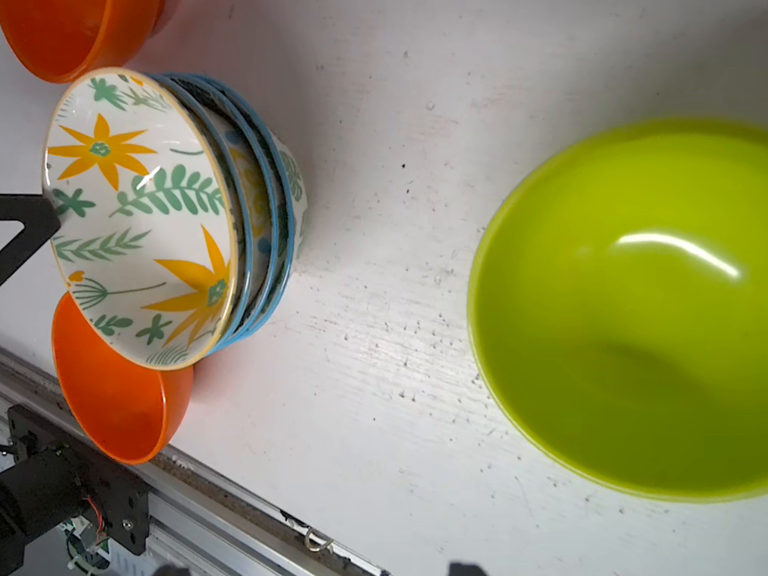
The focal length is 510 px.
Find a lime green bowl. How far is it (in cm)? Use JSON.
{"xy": [696, 308], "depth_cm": 18.5}
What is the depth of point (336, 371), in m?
0.293
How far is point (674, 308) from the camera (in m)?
0.190
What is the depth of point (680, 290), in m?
0.187
